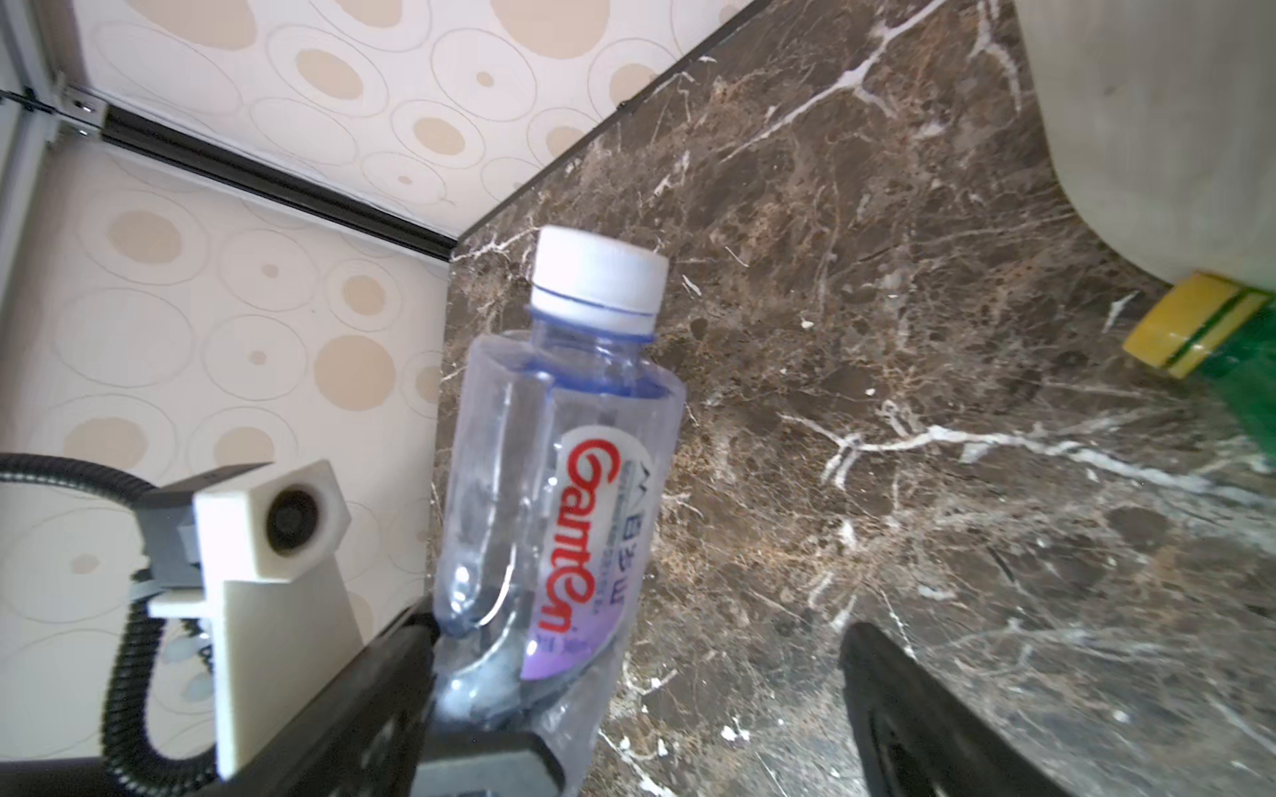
Suppose the picture is reflected across a vertical line. Would the white cap located at [595, 277] then sit to the left or right of the yellow cap located at [1167, 350]?
right
Which horizontal direction in the image must a gripper holding the yellow cap located at [1167, 350] go to deliver it to the white cap located at [595, 277], left or right?
left
